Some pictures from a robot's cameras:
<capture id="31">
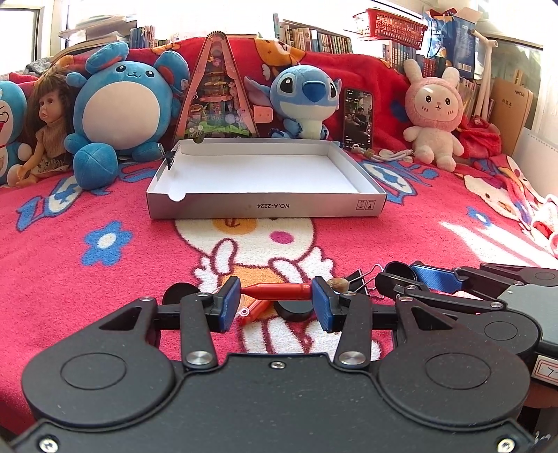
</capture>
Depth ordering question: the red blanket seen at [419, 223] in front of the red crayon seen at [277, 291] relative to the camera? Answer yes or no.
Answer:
no
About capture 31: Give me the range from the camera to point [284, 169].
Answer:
It's about 0.444 meters away.
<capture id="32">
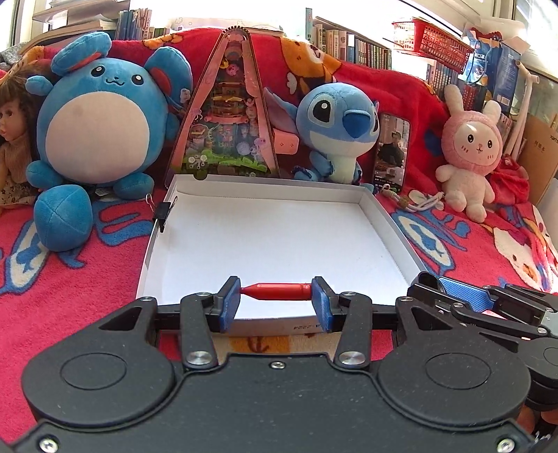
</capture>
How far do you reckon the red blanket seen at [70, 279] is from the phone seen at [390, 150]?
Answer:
I get 0.576 meters.
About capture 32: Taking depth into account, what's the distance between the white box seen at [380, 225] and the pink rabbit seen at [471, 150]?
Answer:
~0.336 meters
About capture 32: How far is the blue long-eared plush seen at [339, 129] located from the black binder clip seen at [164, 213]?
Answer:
I'd say 0.266 meters.
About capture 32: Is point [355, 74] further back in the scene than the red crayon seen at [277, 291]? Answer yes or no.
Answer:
yes
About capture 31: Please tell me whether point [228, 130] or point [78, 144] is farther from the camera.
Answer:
Point [228, 130] is further away.
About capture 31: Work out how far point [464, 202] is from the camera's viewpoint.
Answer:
Close to 0.412 meters.
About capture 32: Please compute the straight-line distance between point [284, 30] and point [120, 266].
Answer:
About 0.482 meters.
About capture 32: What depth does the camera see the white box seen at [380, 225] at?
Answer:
0.361 meters, roughly.
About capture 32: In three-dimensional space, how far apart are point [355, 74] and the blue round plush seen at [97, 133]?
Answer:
The distance is about 0.460 meters.
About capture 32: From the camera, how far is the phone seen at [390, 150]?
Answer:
0.492 meters or so.
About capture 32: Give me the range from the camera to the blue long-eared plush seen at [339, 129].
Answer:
0.361 meters from the camera.
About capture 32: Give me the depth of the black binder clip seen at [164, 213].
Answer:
Its depth is about 0.268 meters.
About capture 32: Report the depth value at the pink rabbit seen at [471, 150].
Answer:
Depth: 0.447 meters.
